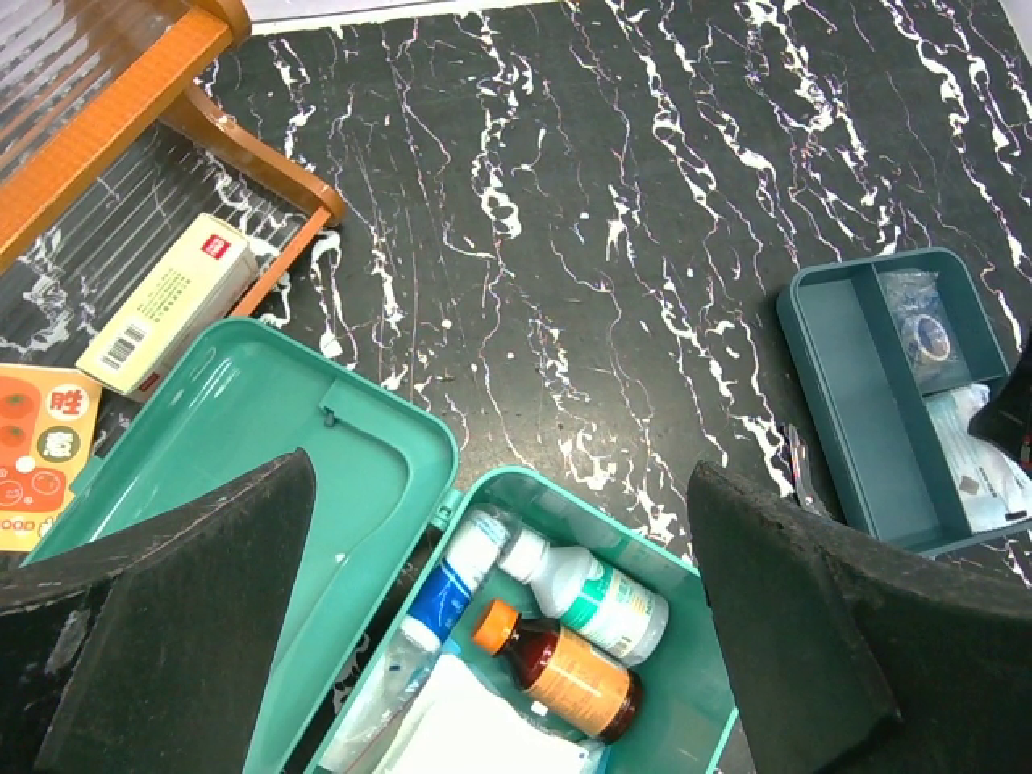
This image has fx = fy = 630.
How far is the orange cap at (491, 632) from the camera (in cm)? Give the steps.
True size ≈ 2.7 cm
Opposite edges: (482, 648), (507, 606)
Size in the image = √((507 − 482)² + (648 − 606)²) = 49 px
Depth = focal length × true size ÷ size in the image = 630 × 2.7 ÷ 49 = 34.7 cm
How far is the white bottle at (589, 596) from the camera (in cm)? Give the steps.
True size ≈ 10.1 cm
Opposite edges: (510, 547), (659, 640)
Size in the image = √((659 − 510)² + (640 − 547)²) = 176 px
Depth = focal length × true size ÷ size in the image = 630 × 10.1 ÷ 176 = 36.2 cm
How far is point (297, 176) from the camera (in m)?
0.402
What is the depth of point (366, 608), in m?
0.289
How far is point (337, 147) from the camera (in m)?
0.458
